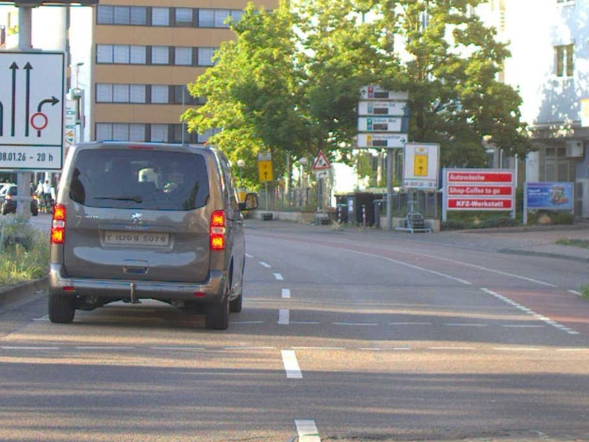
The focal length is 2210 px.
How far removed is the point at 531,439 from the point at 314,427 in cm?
138

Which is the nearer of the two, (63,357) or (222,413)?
(222,413)

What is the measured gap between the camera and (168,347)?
20936 mm

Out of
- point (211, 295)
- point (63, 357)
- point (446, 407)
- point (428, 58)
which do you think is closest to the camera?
point (446, 407)

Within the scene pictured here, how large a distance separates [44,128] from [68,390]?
67.8 ft

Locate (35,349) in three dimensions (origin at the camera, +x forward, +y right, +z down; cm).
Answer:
(2011, -236, 117)

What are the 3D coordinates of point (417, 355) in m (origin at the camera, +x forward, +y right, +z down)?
(21.21, 1.17, 1.27)

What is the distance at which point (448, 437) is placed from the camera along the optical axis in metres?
13.8

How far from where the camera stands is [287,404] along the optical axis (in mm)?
15820

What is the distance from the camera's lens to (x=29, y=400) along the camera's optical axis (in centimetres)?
1548

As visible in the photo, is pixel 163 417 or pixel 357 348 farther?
pixel 357 348

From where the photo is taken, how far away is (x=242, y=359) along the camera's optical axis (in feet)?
65.0

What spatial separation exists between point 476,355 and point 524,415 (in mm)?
5935

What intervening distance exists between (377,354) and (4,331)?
3729 mm

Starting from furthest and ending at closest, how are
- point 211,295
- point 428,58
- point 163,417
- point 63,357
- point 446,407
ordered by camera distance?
point 428,58 → point 211,295 → point 63,357 → point 446,407 → point 163,417

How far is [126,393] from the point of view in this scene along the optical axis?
16047 millimetres

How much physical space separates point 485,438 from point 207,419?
188cm

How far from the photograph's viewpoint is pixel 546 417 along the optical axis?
15277mm

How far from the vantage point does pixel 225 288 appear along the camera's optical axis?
2156 cm

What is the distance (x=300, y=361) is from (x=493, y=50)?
61110mm

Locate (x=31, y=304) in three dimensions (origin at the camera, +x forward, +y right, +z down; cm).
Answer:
(2649, -316, 100)

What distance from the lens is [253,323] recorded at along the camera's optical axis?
25.4m
